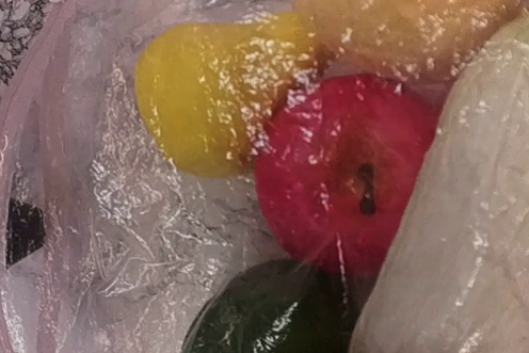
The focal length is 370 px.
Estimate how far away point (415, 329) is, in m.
0.07
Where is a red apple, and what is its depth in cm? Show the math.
Location: (341, 155)
Endpoints: (300, 259), (372, 76)
Apparent size = √((372 - 300)² + (259 - 76)²) = 197 px
Real size ≈ 6.5 cm
Depth = focal length × real size / apparent size = 370 × 6.5 / 197 = 12.2 cm
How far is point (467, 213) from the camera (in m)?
0.07
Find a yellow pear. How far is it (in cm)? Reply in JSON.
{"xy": [211, 80], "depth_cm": 11.9}
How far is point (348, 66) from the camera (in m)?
0.11
